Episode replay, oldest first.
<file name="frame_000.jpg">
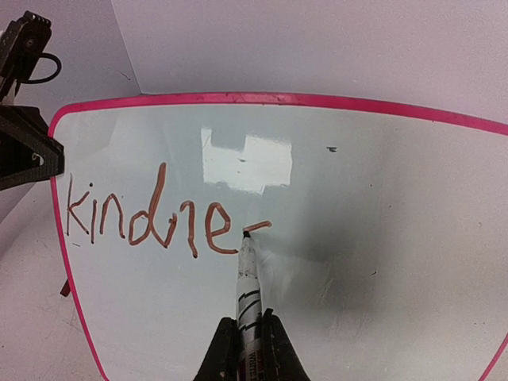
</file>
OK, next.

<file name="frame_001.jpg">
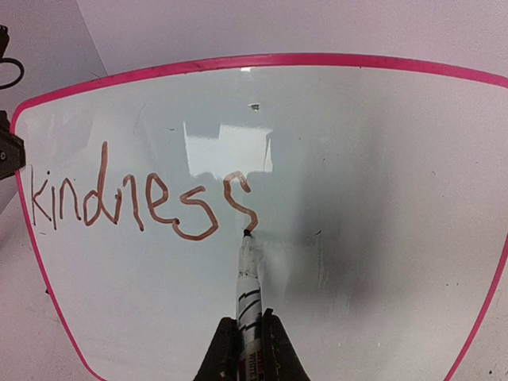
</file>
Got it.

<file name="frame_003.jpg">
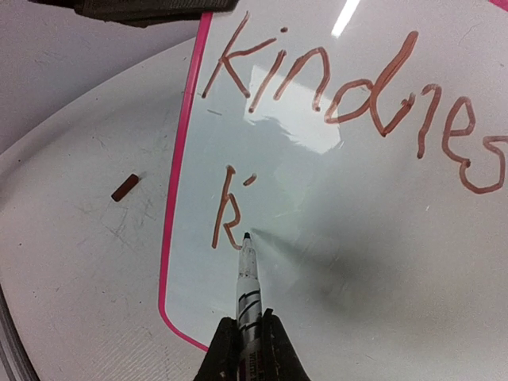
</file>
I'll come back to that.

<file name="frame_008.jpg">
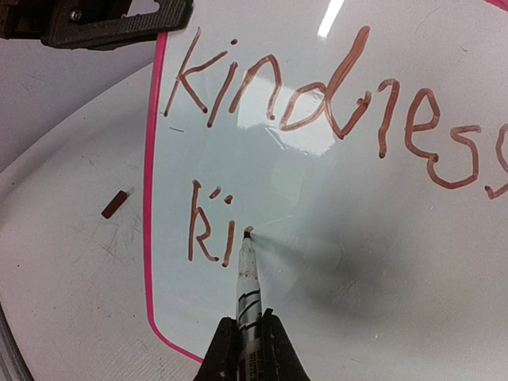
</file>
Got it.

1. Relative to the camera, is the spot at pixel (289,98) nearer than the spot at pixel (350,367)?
Yep.
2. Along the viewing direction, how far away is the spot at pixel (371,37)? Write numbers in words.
Four inches.
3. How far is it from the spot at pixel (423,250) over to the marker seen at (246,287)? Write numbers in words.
Three inches.
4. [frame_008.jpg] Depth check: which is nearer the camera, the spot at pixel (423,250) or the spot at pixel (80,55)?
The spot at pixel (423,250).
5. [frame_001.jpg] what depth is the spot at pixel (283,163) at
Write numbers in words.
Five inches.
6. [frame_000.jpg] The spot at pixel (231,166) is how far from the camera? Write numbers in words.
Five inches.
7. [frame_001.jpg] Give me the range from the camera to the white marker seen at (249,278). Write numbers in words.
Four inches.
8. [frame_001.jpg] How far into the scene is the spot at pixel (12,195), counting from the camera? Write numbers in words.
Twenty inches.
